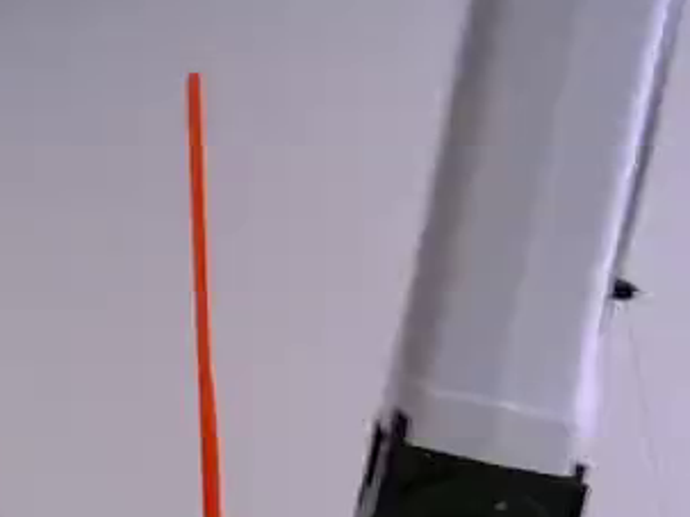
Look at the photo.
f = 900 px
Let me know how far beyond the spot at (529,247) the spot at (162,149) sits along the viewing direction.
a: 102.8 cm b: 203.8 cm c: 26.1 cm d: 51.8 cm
d
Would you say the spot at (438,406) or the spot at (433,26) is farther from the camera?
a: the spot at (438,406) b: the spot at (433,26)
b
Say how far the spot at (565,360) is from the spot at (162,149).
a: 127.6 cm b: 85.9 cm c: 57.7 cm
c
